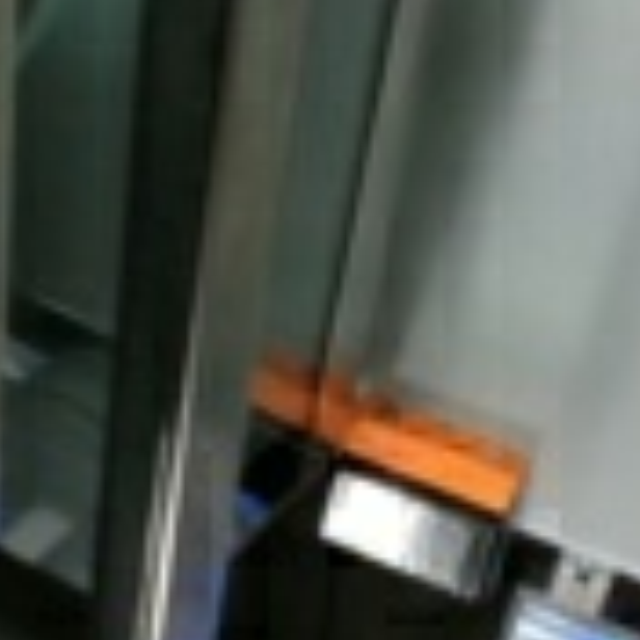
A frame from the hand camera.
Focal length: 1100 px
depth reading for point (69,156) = 0.138 metres
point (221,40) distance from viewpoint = 0.109 metres
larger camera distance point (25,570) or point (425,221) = point (425,221)
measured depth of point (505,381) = 0.339 metres
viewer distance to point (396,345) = 0.349 metres
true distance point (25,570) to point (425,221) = 0.195 metres
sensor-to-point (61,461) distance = 0.156 metres
